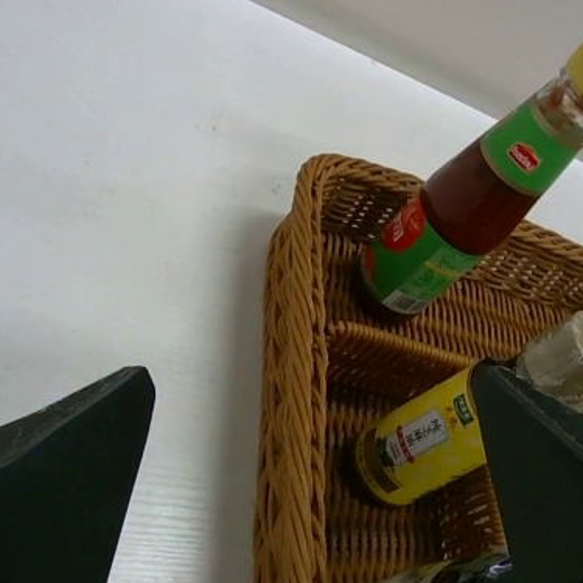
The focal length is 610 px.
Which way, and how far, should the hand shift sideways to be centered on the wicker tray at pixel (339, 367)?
Probably 10 millimeters right.
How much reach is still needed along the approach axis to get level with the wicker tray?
About 100 millimeters.
